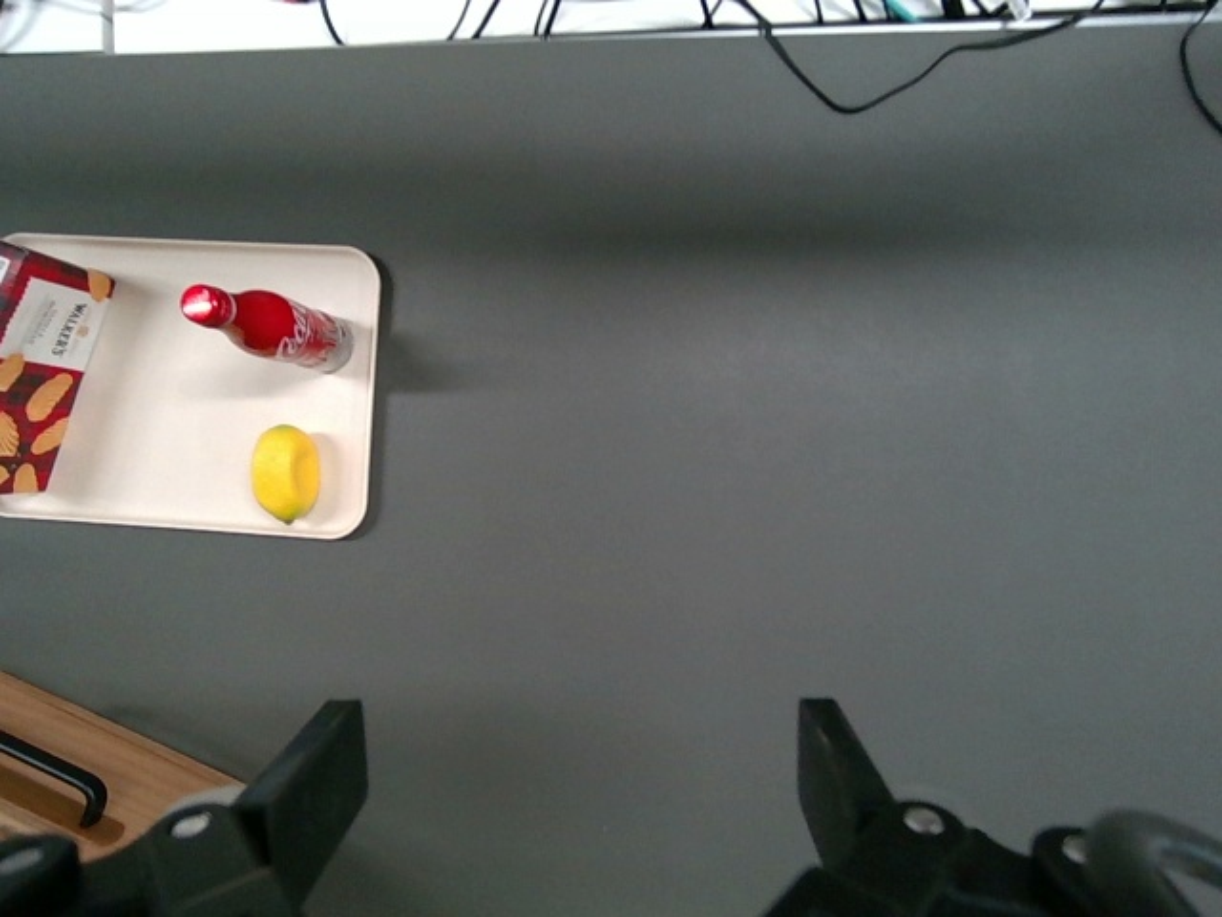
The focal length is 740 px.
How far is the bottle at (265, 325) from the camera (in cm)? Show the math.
Actual size ≈ 4.9 cm
Opposite edges: (259, 353), (274, 292)
Size in the image = √((274 − 259)² + (353 − 292)²) = 63 px
Depth = focal length × actual size / size in the image = 740 × 4.9 / 63 = 57.6 cm
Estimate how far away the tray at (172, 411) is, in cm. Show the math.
Actual size ≈ 27.0 cm
Opposite edges: (182, 529), (195, 240)
Size in the image = √((195 − 182)² + (529 − 240)²) = 289 px
Depth = focal length × actual size / size in the image = 740 × 27.0 / 289 = 69.1 cm
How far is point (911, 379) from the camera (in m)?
0.647
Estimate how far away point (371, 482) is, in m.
0.672
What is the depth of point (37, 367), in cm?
64.1
